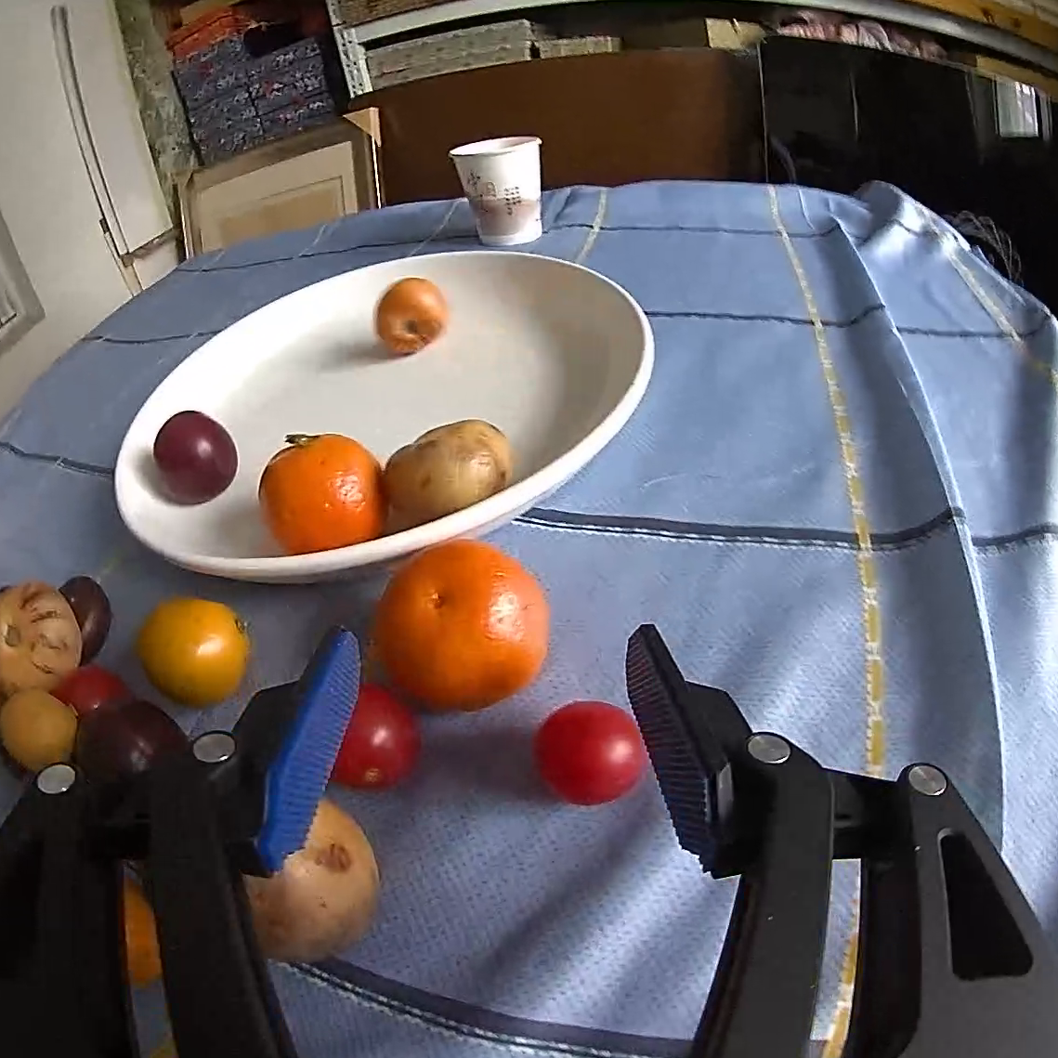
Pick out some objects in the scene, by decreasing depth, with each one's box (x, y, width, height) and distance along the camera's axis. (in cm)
- wooden picture frame: [180, 112, 202, 145], 118.2 cm
- white paper cup: [450, 137, 92, 108], 39.8 cm
- small orange fruit: [374, 277, 76, 78], 29.4 cm
- white oval plate: [115, 251, 538, 331], 28.0 cm
- dark purple plum: [153, 411, 85, 93], 22.0 cm
- brown potato: [384, 420, 129, 106], 17.6 cm
- small orange fruit: [259, 434, 128, 120], 17.6 cm
- yellow tomato: [136, 598, 114, 110], 15.4 cm
- red cherry tomato: [52, 664, 81, 54], 14.9 cm
- small orange fruit: [372, 541, 177, 170], 13.9 cm
- red cherry tomato: [332, 683, 88, 106], 13.2 cm
- red cherry tomato: [534, 700, 113, 105], 12.3 cm
- brown potato: [242, 799, 137, 162], 9.6 cm

